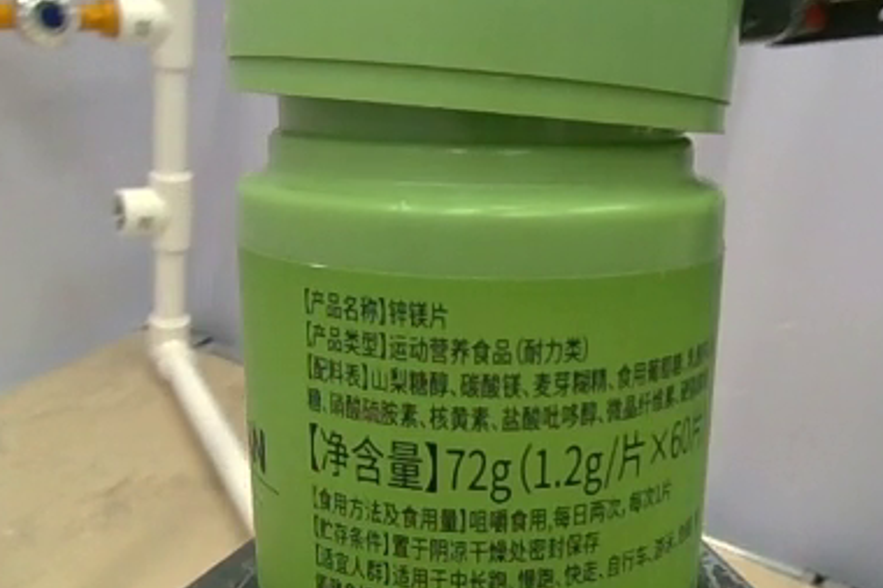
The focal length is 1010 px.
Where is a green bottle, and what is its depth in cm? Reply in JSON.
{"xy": [484, 10], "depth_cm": 7.7}
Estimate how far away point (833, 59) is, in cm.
68.6
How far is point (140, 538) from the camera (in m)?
0.675
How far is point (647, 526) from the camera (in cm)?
9.5
